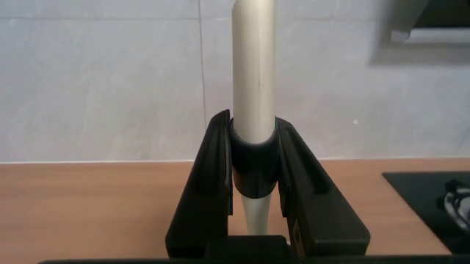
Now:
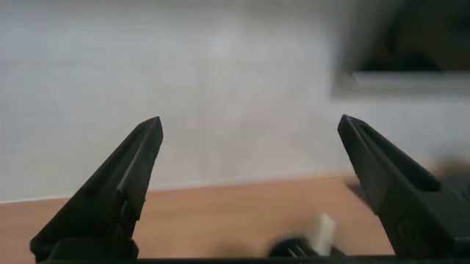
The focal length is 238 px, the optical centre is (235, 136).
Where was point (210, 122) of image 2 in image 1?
[215, 91]
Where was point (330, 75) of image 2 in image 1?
[373, 33]
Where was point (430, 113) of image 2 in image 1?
out of view
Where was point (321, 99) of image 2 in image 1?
[359, 65]
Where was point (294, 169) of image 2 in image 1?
[320, 153]
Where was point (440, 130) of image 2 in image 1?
out of view
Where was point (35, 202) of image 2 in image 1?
[40, 166]
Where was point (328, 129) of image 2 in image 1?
[367, 105]
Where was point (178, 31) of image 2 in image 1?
out of view
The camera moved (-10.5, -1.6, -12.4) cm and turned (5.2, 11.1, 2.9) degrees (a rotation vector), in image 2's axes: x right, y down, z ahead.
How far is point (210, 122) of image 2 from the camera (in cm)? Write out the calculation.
Match in image 1: (215, 91)
Lens distortion: small
With the camera's turn undone = (215, 91) rotated by (-5.2, -11.1, -2.9) degrees = (166, 114)
Parallax in x = 166 - 210 = -44 px
Pixels from centre = 166 - 235 = -69 px
Depth = (focal length * move right - pixels from centre * move ahead) / parallax = (238 * (-10.5) - (-69) * (-12.4)) / (-44) = (-2499 - 855.6) / (-44) = -3354.6 / (-44) = 76.2 cm
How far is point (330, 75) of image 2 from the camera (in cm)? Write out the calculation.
Match in image 1: (373, 33)
Lens distortion: small
With the camera's turn undone = (373, 33) rotated by (-5.2, -11.1, -2.9) degrees = (310, 60)
Parallax in x = 310 - 330 = -20 px
Pixels from centre = 310 - 235 = 75 px
Depth = (focal length * move right - pixels from centre * move ahead) / parallax = (238 * (-10.5) - 75 * (-12.4)) / (-20) = (-2499 - (-930)) / (-20) = -1569 / (-20) = 78.5 cm
